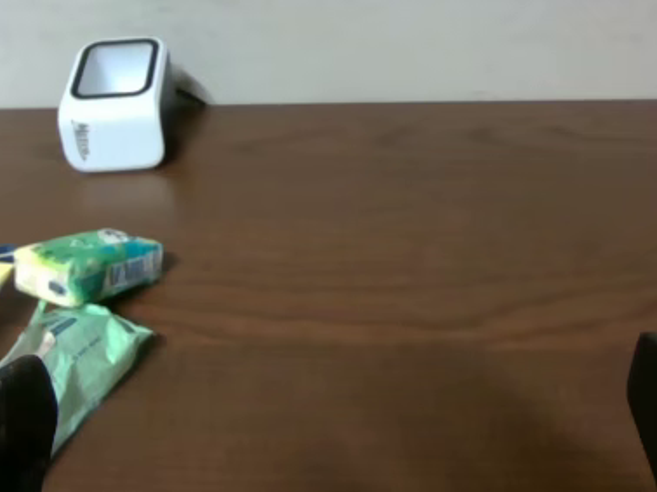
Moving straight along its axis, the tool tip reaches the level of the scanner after 38.5 centimetres.
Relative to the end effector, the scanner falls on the left.
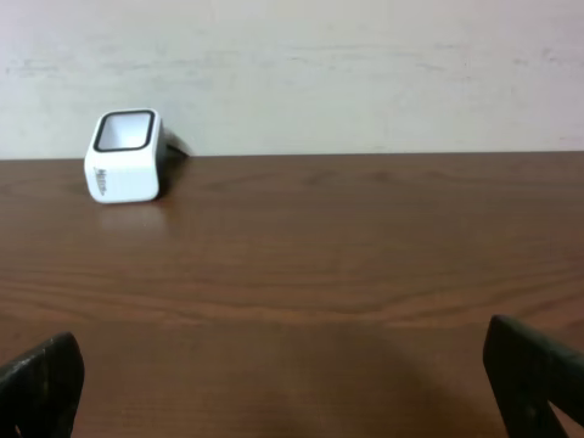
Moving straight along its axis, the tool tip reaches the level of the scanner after 38.3 centimetres.
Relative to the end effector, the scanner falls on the left.
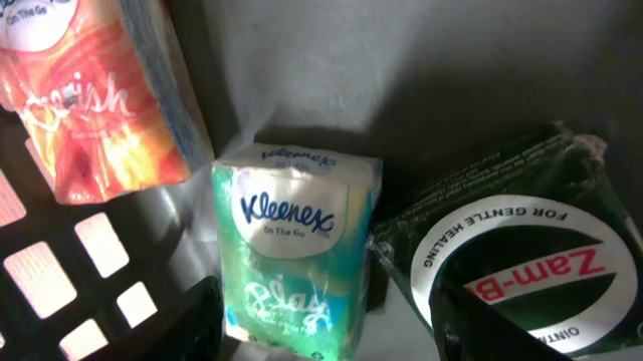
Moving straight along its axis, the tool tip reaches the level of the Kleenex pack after 0.9 centimetres.
